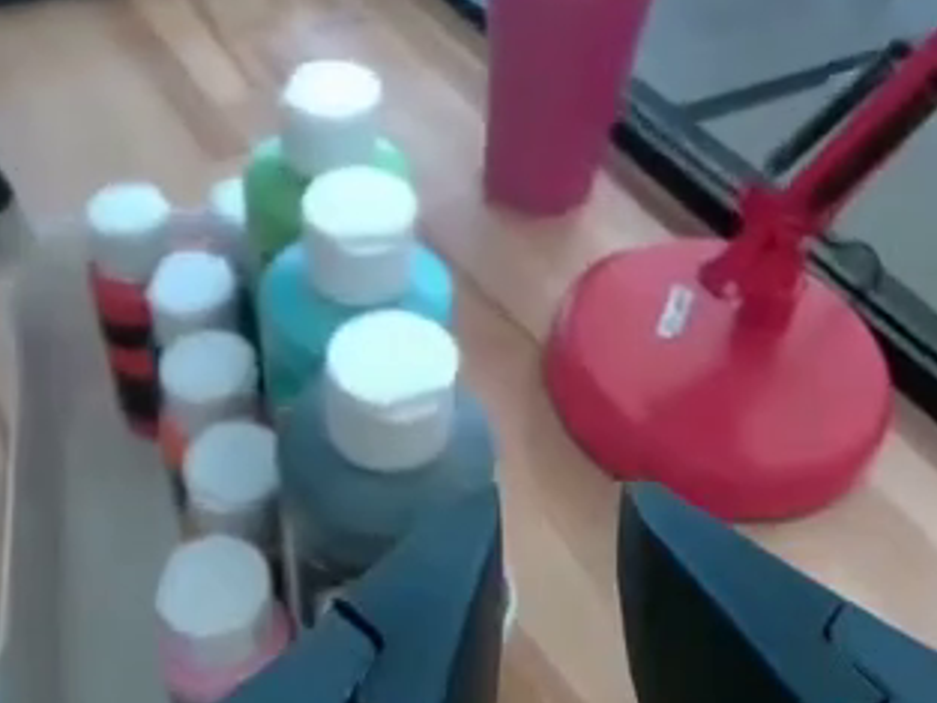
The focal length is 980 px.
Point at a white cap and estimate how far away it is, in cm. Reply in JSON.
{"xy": [390, 375], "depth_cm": 19.5}
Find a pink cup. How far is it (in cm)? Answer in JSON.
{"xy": [564, 16], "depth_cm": 42.5}
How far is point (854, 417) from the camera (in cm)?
39.3
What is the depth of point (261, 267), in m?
0.288
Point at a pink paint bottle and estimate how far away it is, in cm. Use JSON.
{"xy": [217, 611], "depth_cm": 22.5}
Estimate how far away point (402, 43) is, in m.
0.612
